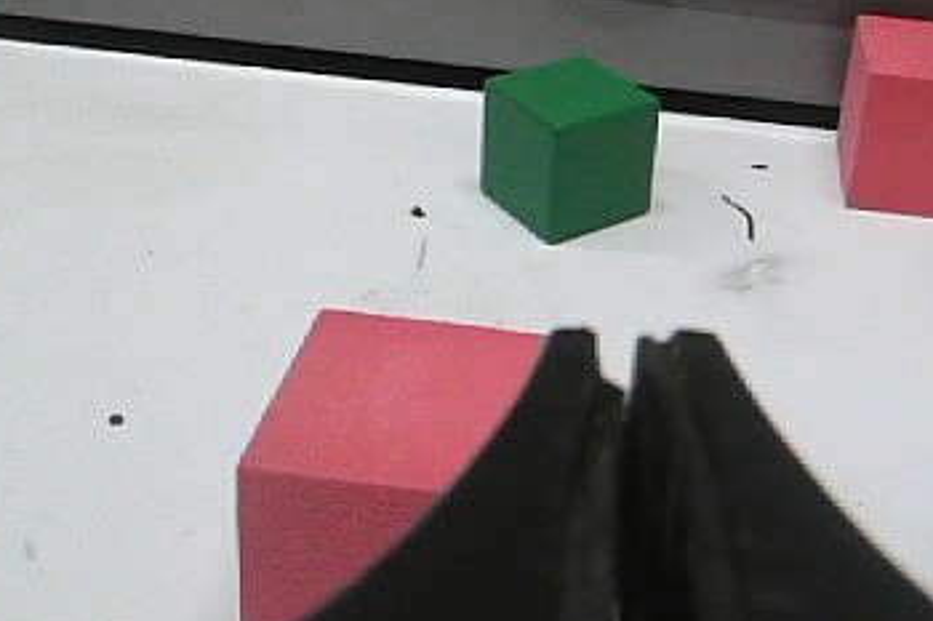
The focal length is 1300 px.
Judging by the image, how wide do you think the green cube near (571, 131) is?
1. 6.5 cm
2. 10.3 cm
1. 6.5 cm
